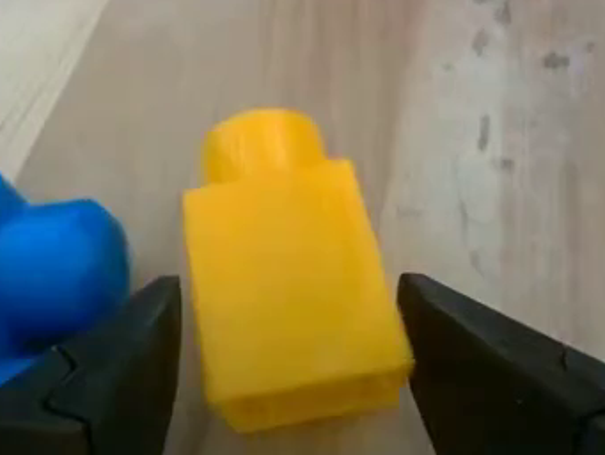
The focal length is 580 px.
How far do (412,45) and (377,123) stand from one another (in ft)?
0.089

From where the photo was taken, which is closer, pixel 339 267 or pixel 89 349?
pixel 89 349

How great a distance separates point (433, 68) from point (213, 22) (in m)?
0.063

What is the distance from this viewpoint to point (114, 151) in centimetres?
14.5

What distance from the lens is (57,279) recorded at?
10.2cm

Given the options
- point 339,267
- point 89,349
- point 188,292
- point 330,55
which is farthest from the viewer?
point 330,55

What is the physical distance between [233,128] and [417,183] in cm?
4.6

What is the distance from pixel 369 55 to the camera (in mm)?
154

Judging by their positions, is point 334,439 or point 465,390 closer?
point 465,390

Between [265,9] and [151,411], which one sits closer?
[151,411]

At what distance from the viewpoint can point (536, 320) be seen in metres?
0.120

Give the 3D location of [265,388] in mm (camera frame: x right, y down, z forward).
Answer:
(-6, 25, 90)

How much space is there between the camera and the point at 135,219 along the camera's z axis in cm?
13.5

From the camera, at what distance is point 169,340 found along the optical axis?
0.295 ft

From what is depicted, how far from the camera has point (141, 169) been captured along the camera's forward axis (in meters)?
0.142

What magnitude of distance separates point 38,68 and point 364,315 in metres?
0.126

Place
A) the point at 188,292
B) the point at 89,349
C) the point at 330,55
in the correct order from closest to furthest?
1. the point at 89,349
2. the point at 188,292
3. the point at 330,55

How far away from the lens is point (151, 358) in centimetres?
8.1

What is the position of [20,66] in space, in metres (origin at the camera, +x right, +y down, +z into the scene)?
(-0.085, -0.048, 0.161)

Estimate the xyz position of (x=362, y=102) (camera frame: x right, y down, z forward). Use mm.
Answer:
(15, -32, 147)

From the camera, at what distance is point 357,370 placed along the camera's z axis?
0.091 m

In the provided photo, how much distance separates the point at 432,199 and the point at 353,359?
54 mm

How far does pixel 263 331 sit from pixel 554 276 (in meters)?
0.065
